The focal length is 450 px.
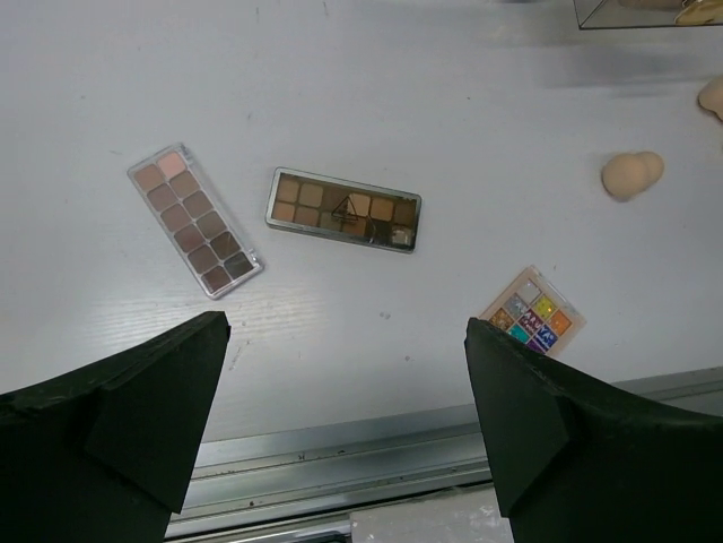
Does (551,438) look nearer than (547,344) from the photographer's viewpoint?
Yes

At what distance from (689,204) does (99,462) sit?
0.52 meters

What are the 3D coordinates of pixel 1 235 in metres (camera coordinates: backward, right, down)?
(-0.352, -0.289, -0.032)

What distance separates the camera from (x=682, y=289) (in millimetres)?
415

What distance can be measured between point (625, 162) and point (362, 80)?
0.819 ft

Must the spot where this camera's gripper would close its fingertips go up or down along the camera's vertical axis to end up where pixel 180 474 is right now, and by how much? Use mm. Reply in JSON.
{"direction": "down", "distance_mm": 35}

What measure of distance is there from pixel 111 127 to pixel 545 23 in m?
0.43

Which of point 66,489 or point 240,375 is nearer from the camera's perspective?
point 66,489

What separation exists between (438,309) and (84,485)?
330 mm

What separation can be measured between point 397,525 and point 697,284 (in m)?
0.35

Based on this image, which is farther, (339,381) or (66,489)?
(339,381)

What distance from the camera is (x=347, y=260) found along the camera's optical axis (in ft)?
1.25

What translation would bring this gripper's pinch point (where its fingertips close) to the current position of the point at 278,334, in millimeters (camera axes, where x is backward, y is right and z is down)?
(-216, -62, 32)

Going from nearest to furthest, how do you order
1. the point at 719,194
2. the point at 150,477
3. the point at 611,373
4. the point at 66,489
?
the point at 66,489 → the point at 150,477 → the point at 611,373 → the point at 719,194

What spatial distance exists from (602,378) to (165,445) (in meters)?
0.39

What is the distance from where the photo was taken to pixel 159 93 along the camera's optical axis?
386mm

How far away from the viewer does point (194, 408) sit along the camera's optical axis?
12.3 cm

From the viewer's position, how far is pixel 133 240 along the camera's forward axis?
0.36 meters

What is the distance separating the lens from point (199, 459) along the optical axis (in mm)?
345

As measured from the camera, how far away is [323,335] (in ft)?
1.21

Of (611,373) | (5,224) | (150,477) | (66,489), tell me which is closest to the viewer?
(66,489)

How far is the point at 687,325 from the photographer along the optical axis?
410 mm

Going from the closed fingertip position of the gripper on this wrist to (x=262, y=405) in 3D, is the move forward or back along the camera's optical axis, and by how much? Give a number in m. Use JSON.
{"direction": "forward", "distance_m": 0.206}

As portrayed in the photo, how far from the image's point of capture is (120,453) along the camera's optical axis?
8.6 cm

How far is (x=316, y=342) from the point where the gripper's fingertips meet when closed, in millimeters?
224

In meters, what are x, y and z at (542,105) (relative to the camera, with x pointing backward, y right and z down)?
(-0.429, 0.176, -0.165)

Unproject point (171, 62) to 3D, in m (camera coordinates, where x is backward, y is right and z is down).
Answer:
(-0.391, -0.170, -0.189)
